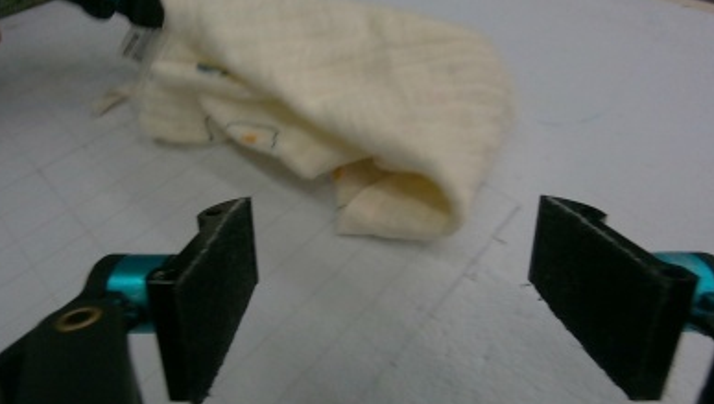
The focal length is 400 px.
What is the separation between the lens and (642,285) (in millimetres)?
69

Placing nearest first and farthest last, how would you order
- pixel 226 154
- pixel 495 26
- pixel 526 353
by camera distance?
pixel 526 353
pixel 226 154
pixel 495 26

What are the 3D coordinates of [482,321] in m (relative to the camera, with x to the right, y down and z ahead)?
(0.047, 0.045, 0.151)

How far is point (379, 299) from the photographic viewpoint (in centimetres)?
15.7

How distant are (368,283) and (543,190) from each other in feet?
0.32

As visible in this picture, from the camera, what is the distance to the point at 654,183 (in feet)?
0.64

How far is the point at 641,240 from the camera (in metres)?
0.17

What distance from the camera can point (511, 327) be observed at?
150mm

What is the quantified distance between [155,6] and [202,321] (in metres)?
0.19

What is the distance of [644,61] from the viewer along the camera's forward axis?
10.30 inches

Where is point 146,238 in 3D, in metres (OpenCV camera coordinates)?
(-0.093, 0.016, 0.176)

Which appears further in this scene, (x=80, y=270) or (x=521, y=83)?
(x=521, y=83)

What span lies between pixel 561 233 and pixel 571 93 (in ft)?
0.60

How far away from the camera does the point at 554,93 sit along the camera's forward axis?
241 millimetres

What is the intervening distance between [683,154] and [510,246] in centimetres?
11.7

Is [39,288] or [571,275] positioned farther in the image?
[39,288]

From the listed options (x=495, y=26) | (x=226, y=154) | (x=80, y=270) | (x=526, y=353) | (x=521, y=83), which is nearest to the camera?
(x=526, y=353)

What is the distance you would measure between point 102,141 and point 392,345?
0.19 m

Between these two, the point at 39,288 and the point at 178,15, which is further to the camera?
the point at 178,15

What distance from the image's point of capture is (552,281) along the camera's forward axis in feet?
0.32

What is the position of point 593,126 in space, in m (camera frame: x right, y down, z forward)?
(0.130, -0.042, 0.222)

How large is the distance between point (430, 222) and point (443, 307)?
35 mm

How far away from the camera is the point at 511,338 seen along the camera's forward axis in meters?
0.15
